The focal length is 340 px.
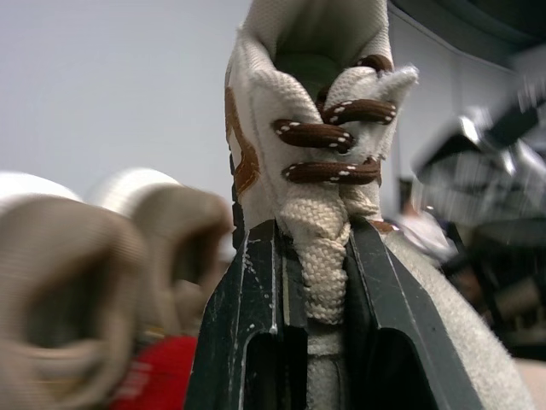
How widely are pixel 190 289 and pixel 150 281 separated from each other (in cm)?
4.3

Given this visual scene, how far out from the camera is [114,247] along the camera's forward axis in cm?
17.5

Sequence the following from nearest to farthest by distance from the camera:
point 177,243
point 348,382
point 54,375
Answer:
point 348,382 → point 54,375 → point 177,243

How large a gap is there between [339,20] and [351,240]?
64mm

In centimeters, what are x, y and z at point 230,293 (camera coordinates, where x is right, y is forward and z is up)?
(-0.9, 6.3, -1.7)

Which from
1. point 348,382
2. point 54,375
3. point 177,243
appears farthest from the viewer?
point 177,243

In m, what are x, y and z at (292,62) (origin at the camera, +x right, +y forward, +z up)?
(0.005, 0.104, 0.044)

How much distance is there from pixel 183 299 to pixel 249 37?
184 mm

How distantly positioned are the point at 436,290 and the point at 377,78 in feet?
0.168

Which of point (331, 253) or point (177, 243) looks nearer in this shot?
point (331, 253)

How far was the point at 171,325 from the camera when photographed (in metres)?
0.209

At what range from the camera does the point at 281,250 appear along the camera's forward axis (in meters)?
0.073

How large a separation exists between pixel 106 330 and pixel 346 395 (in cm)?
15.4

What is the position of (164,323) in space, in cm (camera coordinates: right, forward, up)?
(-6.7, 19.9, -7.1)

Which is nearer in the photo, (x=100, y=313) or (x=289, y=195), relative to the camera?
(x=289, y=195)

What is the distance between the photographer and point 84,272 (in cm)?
16.8

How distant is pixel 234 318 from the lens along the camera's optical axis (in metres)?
0.059

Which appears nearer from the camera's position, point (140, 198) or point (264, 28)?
point (264, 28)

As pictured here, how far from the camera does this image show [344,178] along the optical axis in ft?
0.238

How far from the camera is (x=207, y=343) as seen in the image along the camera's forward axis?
0.193 ft

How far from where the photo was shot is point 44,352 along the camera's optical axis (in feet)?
0.480

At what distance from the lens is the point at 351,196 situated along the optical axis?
7.8 centimetres
